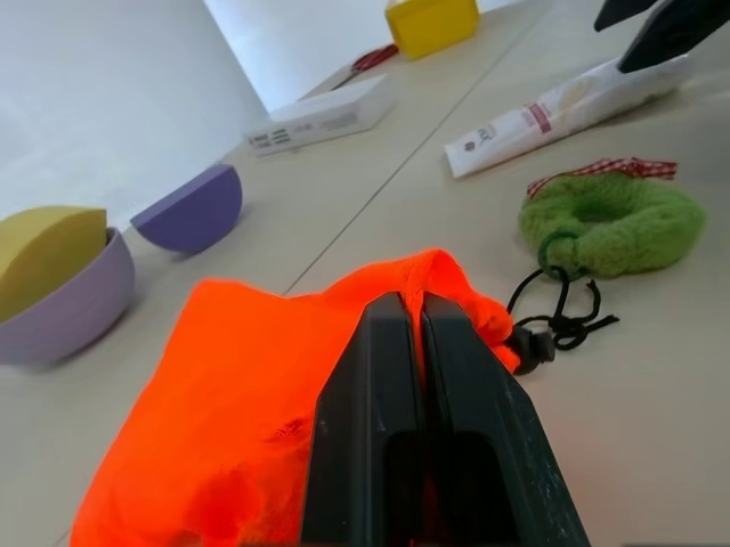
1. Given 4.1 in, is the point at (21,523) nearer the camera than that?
no
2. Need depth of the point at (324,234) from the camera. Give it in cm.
I'd say 33 cm.
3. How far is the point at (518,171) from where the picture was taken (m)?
The point at (518,171) sits about 0.28 m away.
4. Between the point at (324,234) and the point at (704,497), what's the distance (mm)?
Roughly 266 mm.
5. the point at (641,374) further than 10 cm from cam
yes
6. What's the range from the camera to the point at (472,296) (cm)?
About 12 cm from the camera.
